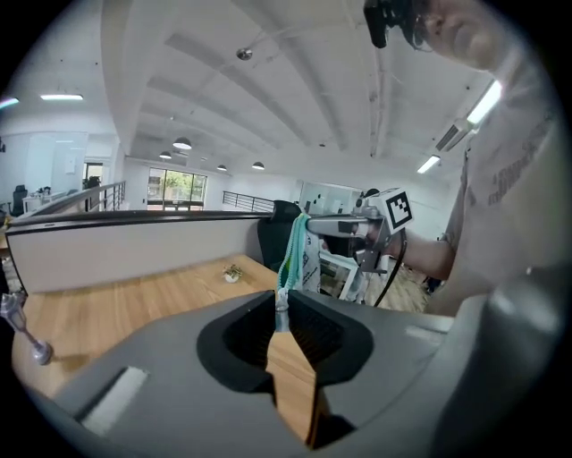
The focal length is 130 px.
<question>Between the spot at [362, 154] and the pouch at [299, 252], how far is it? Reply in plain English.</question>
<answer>A string stretched from the pouch at [299, 252] to the spot at [362, 154] would measure 579 cm.</answer>
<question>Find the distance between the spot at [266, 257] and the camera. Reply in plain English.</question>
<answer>Seen from the camera, the spot at [266, 257] lies at a depth of 99 cm.</answer>
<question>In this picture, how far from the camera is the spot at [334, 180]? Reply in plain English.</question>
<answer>In this image, the depth of the spot at [334, 180] is roughly 512 cm.</answer>
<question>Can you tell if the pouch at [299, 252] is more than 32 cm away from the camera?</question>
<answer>no</answer>
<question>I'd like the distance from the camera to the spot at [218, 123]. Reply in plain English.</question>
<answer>The z-distance from the camera to the spot at [218, 123] is 406 cm.</answer>
